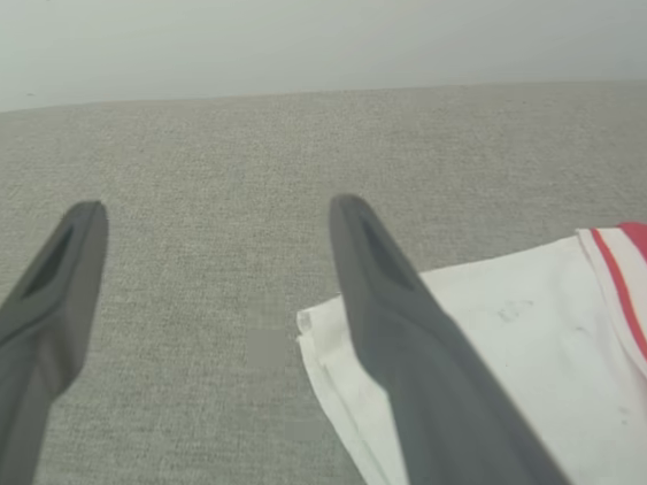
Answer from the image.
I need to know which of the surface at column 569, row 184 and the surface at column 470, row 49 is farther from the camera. The surface at column 470, row 49
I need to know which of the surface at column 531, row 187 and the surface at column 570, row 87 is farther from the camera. The surface at column 570, row 87
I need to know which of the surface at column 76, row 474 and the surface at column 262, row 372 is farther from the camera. The surface at column 262, row 372
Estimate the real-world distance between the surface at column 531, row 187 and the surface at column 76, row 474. 236 millimeters
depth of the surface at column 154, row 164 325 millimeters
